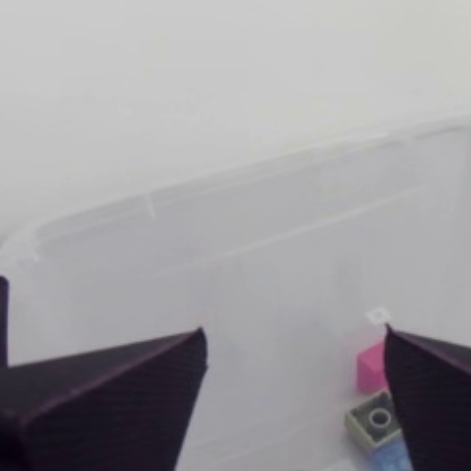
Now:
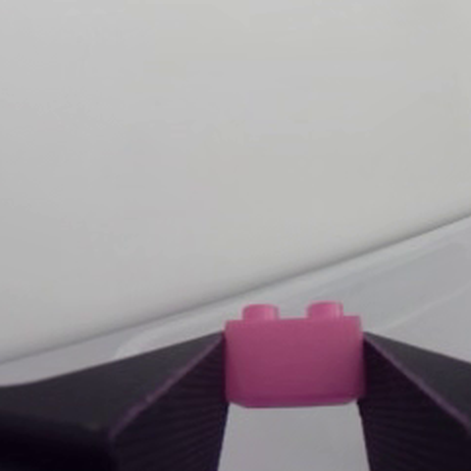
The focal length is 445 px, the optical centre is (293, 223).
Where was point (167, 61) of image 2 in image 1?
out of view
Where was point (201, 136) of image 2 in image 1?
[146, 30]
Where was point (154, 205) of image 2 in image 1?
[94, 101]
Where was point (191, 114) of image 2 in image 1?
[137, 8]
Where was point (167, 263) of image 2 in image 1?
[107, 163]
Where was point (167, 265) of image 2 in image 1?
[107, 165]
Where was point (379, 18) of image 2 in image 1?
out of view
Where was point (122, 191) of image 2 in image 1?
[62, 87]
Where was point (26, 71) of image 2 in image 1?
out of view
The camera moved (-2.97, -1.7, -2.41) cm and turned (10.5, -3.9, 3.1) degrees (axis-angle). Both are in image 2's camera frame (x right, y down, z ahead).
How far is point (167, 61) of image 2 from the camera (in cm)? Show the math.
In image 1: out of view, so can't triangulate
Depth by eye ≈ 43.4 cm
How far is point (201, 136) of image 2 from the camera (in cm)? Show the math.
In image 1: (146, 30)
Lens distortion: too large to triangulate
Depth by eye ≈ 47.7 cm
